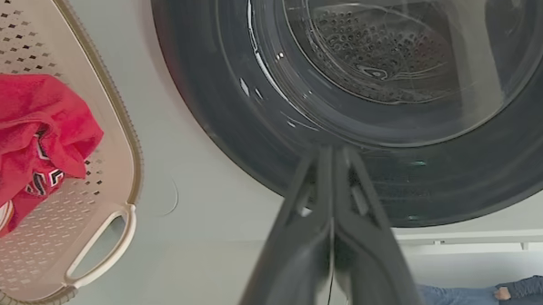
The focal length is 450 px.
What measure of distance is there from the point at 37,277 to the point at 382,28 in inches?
16.14

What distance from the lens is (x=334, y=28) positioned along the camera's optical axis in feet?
1.551

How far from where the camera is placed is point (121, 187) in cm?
51.1

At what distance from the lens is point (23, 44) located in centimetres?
44.3

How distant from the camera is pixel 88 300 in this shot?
2.233ft

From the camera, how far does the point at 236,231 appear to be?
0.599 meters

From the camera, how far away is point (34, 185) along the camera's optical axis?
458 mm

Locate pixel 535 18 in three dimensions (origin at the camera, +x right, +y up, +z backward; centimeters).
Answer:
(25.0, 12.6, -38.3)

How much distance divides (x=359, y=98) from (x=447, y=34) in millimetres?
119

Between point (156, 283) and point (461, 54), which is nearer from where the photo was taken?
point (461, 54)

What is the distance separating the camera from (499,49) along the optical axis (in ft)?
1.367

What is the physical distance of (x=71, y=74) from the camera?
1.519 ft

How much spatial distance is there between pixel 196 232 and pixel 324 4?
1.110 feet

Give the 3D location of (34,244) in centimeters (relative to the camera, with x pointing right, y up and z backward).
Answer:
(-23.0, -9.0, -48.0)

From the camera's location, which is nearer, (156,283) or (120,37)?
(120,37)

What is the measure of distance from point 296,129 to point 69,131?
0.218 m

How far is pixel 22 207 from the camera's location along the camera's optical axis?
1.600 feet

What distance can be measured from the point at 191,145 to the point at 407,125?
247 mm

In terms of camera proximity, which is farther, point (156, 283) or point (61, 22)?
point (156, 283)

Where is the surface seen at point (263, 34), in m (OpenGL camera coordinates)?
(-0.008, 0.125, -0.472)
